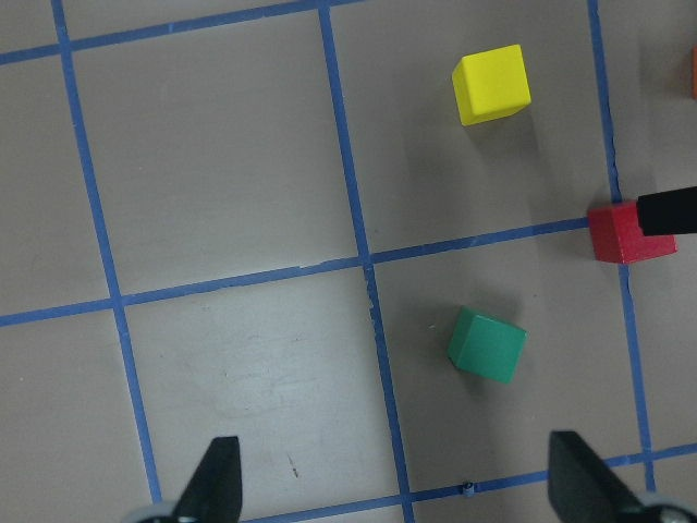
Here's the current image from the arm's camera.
Prompt: What's the camera's distance to point (302, 484) (centimeters)?
Response: 49.4 cm

Prompt: what depth is point (644, 426) at
(in centimeters)
Response: 49.2 cm

Prompt: Depth of point (172, 485) from the viewer (centimeters)?
Response: 49.2 cm

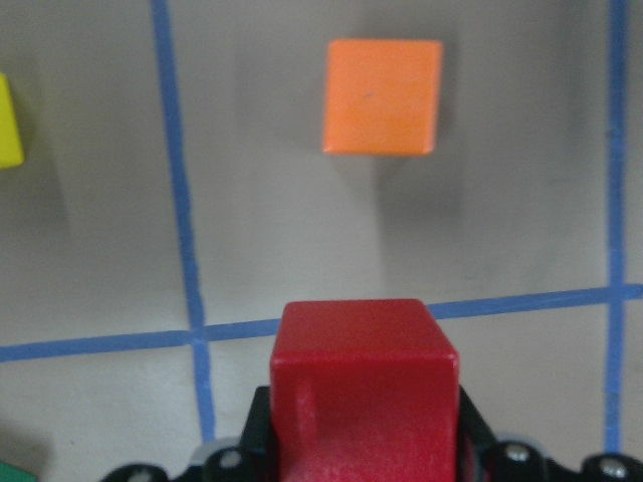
Prompt: What's the camera's distance to point (310, 195) (centimeters)?
Response: 26.3 cm

Prompt: what depth is point (372, 256) at
(in centimeters)
Response: 26.8 cm

Prompt: Depth of point (271, 389) from the viewer (centimeters)?
Response: 12.8 cm

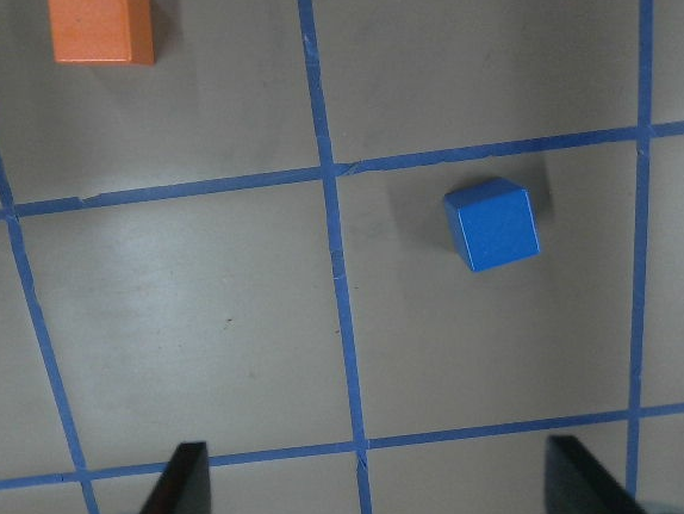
Prompt: What's the camera's distance to point (68, 475) (centimeters)?
Response: 48.4 cm

Prompt: what depth is point (676, 290) at
(in centimeters)
Response: 45.0 cm

Prompt: Depth of point (555, 478) from the viewer (centimeters)?
Response: 13.9 cm

